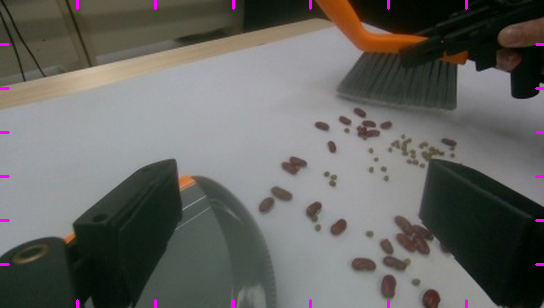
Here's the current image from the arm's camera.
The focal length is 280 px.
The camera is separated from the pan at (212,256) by 18.2 cm.
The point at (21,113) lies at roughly 27.5 cm from the camera.
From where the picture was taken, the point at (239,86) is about 35.5 cm away.
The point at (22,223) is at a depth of 18.8 cm.
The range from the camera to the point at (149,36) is 139.2 cm.
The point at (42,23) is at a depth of 107.1 cm.
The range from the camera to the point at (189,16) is 147.7 cm.
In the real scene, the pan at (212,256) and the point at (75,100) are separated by 24.5 cm, point to point.
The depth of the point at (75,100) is 30.0 cm.
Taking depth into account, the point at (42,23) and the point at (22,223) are 126.3 cm apart.
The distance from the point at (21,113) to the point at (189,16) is 140.1 cm.
